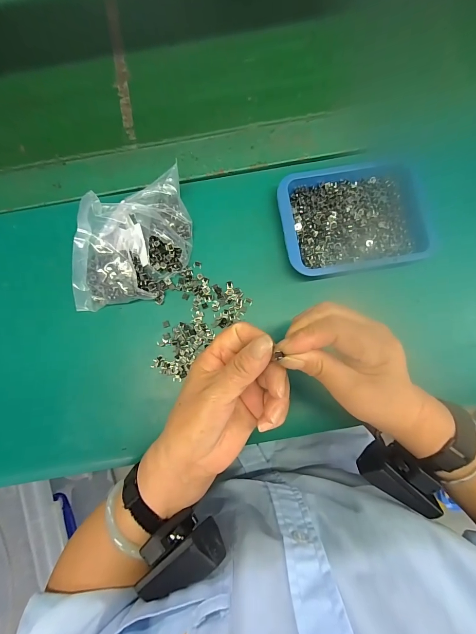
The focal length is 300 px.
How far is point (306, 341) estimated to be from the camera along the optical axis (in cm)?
20.6

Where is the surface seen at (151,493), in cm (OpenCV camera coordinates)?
(-6.6, 13.5, 23.1)

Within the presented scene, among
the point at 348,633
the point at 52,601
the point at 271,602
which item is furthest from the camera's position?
the point at 52,601

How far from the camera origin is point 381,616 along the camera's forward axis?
178 millimetres

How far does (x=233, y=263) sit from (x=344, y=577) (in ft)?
0.935

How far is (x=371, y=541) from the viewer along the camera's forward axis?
0.226 meters

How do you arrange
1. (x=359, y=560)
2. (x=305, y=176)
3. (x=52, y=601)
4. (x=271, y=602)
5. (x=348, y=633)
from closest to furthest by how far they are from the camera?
(x=348, y=633)
(x=271, y=602)
(x=359, y=560)
(x=52, y=601)
(x=305, y=176)

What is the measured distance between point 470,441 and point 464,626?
0.392 feet

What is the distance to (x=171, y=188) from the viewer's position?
12.35 inches

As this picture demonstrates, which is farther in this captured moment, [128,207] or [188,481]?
[128,207]

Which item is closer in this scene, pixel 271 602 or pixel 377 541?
pixel 271 602

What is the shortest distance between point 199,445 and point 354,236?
0.266 m

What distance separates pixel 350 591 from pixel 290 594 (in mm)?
44

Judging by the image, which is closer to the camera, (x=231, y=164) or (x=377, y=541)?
(x=377, y=541)

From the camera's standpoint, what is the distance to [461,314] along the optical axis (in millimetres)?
330

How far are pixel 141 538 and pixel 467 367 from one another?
1.144ft

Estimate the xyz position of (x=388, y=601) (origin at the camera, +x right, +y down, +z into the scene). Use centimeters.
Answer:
(9.3, 17.5, 18.5)

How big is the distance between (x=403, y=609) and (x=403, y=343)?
234mm

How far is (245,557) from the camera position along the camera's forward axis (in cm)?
21.1

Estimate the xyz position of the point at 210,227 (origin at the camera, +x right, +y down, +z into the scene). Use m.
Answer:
(-0.032, -0.103, 0.349)

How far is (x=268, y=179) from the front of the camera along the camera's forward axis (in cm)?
35.2

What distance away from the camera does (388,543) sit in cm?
22.2

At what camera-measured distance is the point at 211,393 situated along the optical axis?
0.214 metres
